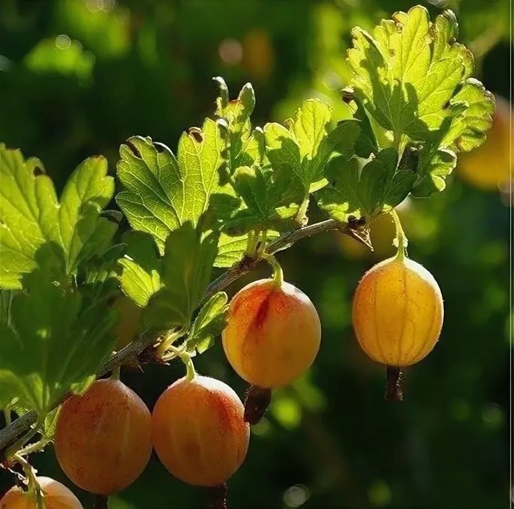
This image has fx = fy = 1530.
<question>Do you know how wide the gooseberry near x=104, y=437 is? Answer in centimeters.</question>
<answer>1.7 cm</answer>
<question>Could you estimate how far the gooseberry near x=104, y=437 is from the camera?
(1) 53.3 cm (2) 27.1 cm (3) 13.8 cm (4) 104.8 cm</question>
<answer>2</answer>
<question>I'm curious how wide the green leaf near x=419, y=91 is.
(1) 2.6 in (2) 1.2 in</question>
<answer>2</answer>
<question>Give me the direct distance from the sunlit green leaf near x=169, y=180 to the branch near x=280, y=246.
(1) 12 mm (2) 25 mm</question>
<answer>2</answer>
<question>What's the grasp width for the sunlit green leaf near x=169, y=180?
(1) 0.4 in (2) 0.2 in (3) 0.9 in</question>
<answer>3</answer>
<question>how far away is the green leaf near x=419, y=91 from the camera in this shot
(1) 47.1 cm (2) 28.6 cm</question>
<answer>2</answer>
